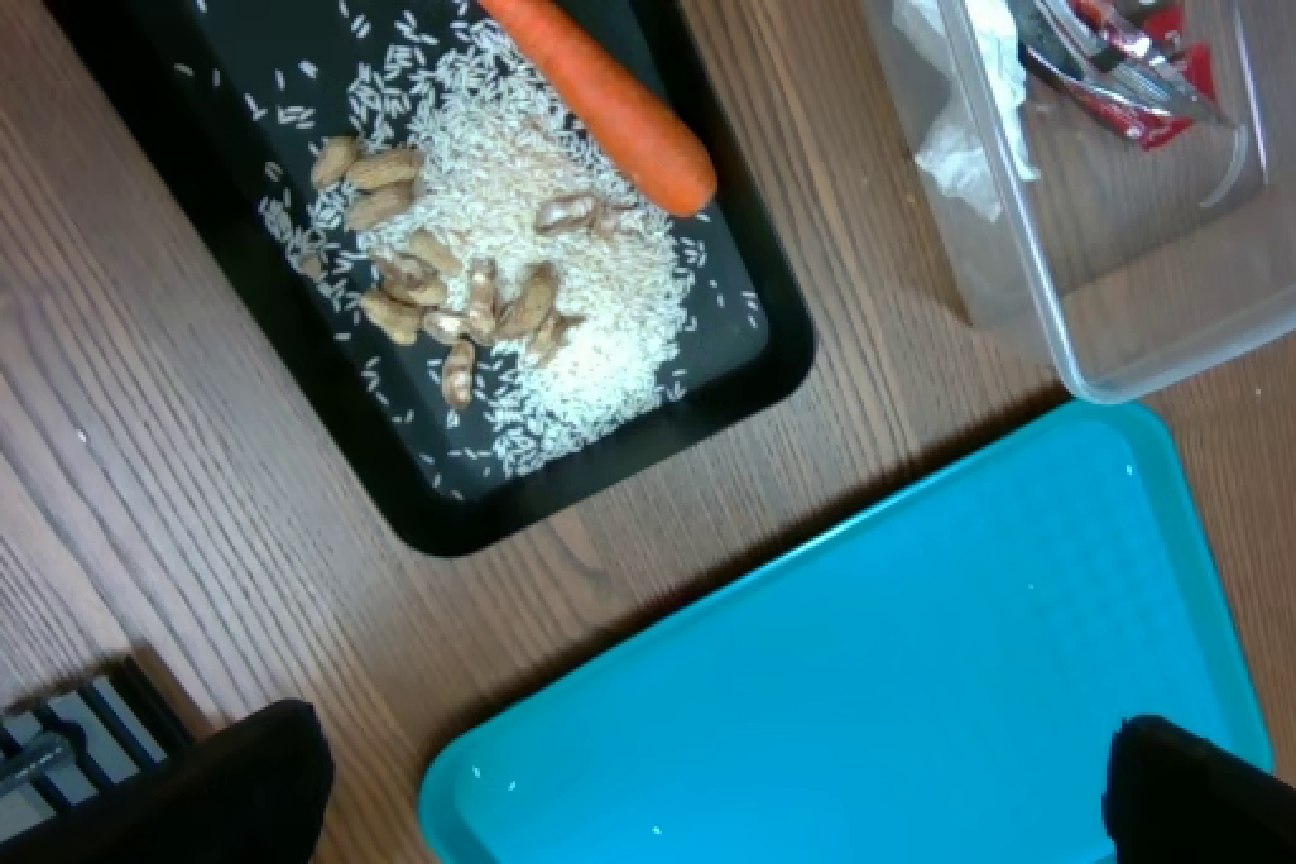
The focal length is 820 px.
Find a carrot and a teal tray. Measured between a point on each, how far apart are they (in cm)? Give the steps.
Carrot: at (642, 135), depth ~ 30.9 cm
Teal tray: at (832, 746), depth ~ 43.2 cm
Gap across the image ~ 28.8 cm
Depth gap = 43.2 - 30.9 = 12.3 cm
Distance = sqrt(gap across the image**2 + depth gap**2) = sqrt(28.8**2 + 12.3**2) = 31.3 cm
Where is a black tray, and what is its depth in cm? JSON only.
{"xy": [456, 506], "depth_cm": 36.0}
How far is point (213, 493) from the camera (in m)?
0.343
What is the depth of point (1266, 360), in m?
0.413
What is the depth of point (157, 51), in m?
0.292
